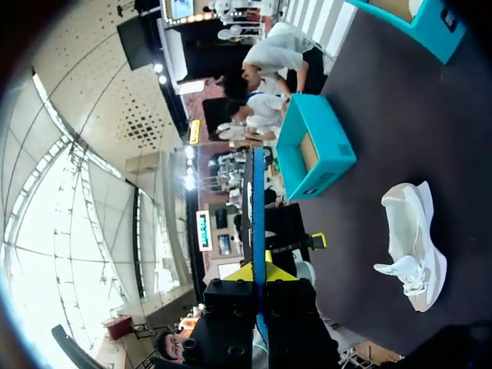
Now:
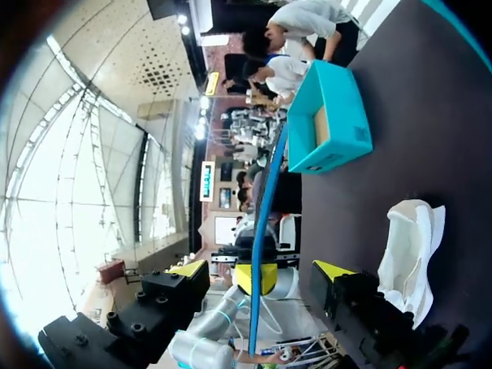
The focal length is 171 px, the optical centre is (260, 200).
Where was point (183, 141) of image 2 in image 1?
[174, 193]
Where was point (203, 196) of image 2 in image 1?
[202, 245]
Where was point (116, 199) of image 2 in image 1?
[115, 256]
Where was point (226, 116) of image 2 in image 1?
[213, 163]
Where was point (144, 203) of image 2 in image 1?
[144, 259]
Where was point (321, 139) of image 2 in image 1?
[311, 164]
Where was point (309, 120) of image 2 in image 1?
[296, 150]
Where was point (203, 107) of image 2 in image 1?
[189, 157]
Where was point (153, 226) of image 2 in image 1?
[156, 281]
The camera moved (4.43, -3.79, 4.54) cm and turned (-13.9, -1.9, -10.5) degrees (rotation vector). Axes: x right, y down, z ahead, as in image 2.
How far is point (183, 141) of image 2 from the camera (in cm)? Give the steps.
Same point in image 1: (174, 193)
Lens distortion: too large to triangulate
Depth by eye ≈ 625.8 cm
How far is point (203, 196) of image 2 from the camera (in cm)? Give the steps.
Same point in image 1: (202, 245)
Lens distortion: small
Without the rotation = (202, 245) rotated by (13.9, 1.9, 10.5) degrees = (206, 192)
Shift in y = 192 − 196 = -4 px, too small to triangulate
Depth by eye ≈ 719.4 cm
